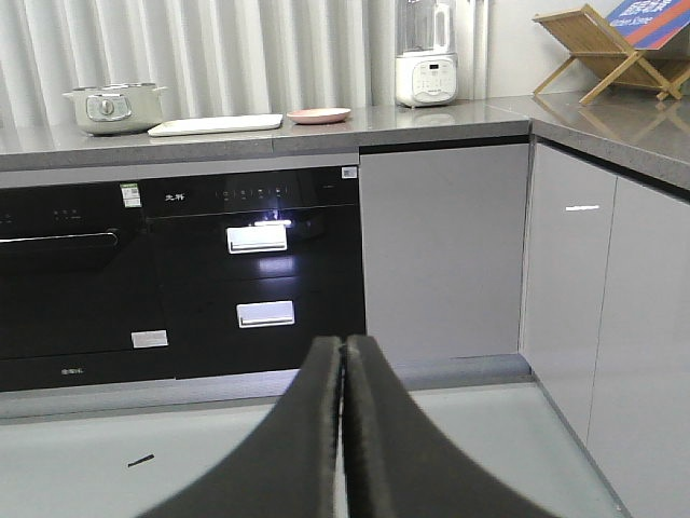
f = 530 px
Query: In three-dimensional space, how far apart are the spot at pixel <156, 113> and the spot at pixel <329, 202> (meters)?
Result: The vector from the spot at pixel <156, 113> to the spot at pixel <329, 202> has a length of 0.621 meters.
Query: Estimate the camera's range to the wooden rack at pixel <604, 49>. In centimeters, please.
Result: From where the picture was taken, the wooden rack at pixel <604, 49> is about 158.5 centimeters away.
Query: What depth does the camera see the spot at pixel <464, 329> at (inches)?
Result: In camera coordinates, the spot at pixel <464, 329> has a depth of 63.7 inches.
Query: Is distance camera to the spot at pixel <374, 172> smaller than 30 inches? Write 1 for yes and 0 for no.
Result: 0
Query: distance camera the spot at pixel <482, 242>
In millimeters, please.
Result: The range from the camera to the spot at pixel <482, 242> is 1514 millimeters.
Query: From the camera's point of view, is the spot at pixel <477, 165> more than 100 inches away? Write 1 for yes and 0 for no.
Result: 0
